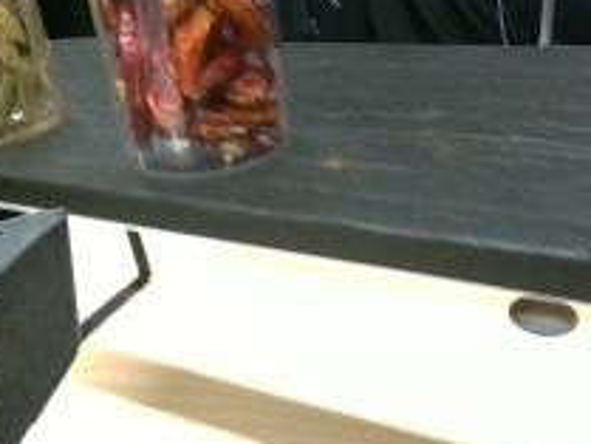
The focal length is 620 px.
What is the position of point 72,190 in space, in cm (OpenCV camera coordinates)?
(-8.2, -1.2, 22.6)

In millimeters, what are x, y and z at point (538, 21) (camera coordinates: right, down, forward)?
(799, -660, 1968)

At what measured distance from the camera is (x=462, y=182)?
0.20 metres

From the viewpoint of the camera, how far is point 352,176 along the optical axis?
0.676ft

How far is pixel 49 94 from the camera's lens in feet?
0.93

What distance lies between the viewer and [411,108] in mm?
257

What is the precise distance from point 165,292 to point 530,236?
1.367ft

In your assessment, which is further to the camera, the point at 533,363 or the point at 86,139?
the point at 533,363

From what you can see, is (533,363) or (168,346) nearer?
(533,363)

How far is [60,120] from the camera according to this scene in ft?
0.95

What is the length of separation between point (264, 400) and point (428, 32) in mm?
2027

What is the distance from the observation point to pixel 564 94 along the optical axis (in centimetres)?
25.4

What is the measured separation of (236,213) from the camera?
0.20 m

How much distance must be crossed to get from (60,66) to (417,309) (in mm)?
310

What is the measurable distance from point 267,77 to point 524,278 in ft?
0.37

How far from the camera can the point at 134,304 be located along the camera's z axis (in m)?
0.53

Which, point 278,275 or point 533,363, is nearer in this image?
point 533,363
